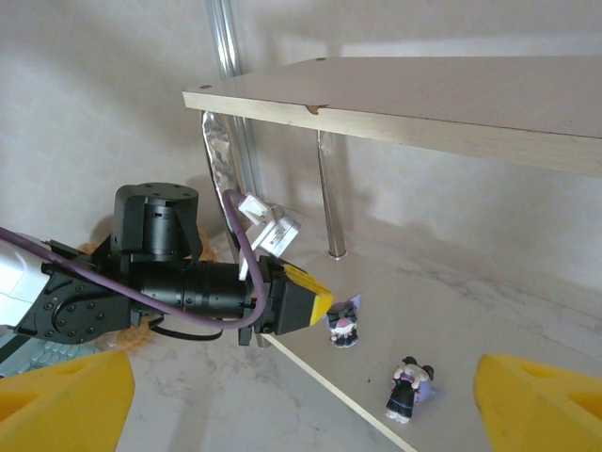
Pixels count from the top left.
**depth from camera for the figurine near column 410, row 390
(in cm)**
Approx. 33.5 centimeters.

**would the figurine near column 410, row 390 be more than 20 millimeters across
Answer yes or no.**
Yes.

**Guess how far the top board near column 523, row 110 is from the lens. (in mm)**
Approx. 177 millimeters.

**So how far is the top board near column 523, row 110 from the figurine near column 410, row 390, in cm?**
Approx. 25.8 centimeters.

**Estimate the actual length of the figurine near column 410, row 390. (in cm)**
Approx. 5.4 centimeters.

